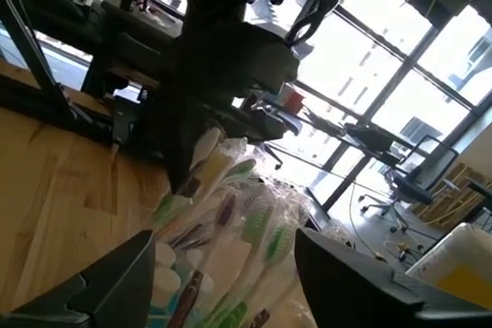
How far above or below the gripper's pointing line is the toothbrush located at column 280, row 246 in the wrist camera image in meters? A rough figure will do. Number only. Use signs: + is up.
-0.06
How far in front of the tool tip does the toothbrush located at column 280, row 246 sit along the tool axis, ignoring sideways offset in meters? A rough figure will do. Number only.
0.09
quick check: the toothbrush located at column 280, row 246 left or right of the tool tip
right
